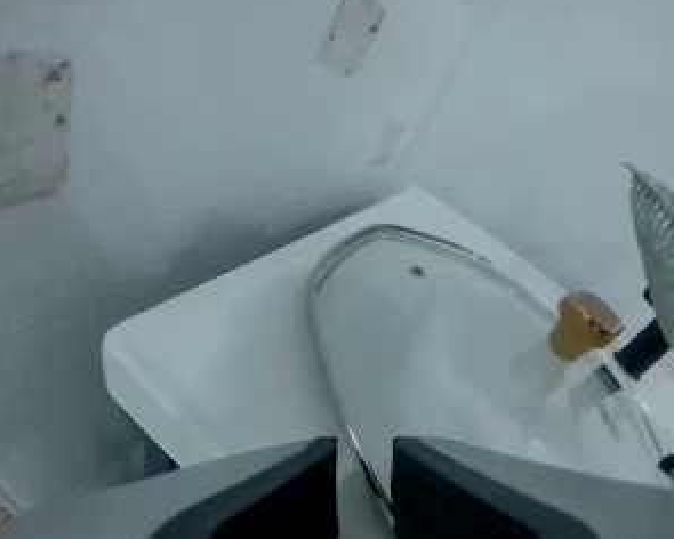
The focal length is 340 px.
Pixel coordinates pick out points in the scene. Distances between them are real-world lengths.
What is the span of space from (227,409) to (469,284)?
242 millimetres

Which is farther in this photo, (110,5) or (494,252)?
(494,252)

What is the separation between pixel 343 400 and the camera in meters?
0.136

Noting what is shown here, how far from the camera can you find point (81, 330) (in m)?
0.161

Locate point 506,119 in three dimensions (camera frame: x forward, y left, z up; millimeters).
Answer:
(390, -213, 193)

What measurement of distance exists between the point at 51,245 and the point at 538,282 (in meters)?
0.439

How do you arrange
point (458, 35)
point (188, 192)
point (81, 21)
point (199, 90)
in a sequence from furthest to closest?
point (458, 35) > point (188, 192) > point (199, 90) > point (81, 21)

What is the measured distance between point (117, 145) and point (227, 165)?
7.2cm

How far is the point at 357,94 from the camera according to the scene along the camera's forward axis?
0.265 metres

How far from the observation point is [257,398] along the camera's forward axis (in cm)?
12.0

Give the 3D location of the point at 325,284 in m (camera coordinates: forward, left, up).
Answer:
(0.189, 0.006, -0.008)

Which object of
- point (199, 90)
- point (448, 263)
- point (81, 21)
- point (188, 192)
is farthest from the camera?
point (448, 263)

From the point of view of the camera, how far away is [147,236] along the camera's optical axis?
174 millimetres

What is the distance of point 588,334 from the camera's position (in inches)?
5.92

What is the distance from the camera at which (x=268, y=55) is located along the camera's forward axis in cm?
16.8

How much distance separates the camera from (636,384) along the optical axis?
30.5 cm

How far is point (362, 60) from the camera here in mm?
239

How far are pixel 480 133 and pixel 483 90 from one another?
0.056 metres

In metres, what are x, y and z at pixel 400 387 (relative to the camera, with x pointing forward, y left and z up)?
(0.160, -0.031, -0.057)

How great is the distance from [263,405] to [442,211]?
349 mm

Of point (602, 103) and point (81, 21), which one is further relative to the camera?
point (602, 103)

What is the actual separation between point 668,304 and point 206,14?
0.675ft

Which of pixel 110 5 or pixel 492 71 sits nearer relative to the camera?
pixel 110 5
